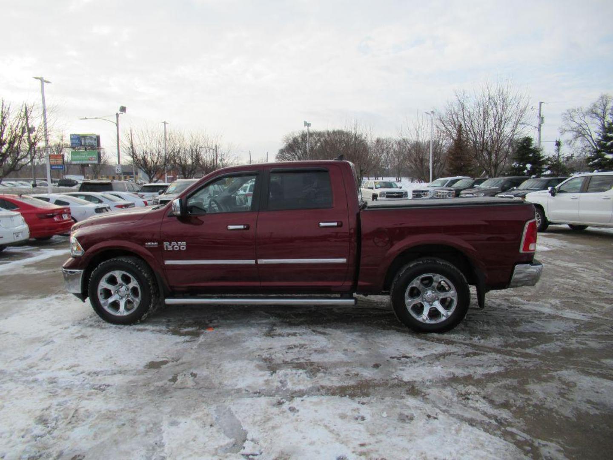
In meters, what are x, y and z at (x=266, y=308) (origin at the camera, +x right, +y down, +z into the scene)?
(-0.53, 1.05, 5.37)

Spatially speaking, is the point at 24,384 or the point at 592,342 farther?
the point at 592,342

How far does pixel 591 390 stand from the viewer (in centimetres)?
322

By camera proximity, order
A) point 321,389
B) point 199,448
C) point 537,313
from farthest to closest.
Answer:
point 537,313 → point 321,389 → point 199,448

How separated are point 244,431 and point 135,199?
1680cm

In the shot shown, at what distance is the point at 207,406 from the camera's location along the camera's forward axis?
3033 mm

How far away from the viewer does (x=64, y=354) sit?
3998mm

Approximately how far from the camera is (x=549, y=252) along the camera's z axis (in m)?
9.10

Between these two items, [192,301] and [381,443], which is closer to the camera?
[381,443]

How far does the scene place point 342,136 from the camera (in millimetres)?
44250

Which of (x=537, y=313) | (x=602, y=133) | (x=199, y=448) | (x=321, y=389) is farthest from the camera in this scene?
(x=602, y=133)

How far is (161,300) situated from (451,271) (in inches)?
129

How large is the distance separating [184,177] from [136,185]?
45.9 feet

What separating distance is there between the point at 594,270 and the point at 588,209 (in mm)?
4676

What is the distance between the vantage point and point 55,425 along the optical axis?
2.84 meters

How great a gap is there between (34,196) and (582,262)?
48.8 feet

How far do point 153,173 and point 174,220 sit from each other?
35821 millimetres

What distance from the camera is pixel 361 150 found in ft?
137

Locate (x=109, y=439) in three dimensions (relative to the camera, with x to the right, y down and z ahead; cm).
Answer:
(-132, 140, 268)

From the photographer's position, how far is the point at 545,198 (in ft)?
40.6

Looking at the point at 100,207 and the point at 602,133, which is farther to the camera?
the point at 602,133

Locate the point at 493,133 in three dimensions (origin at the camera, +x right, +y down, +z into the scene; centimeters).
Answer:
(1298, -667, 2795)

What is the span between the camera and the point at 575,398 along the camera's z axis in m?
3.11
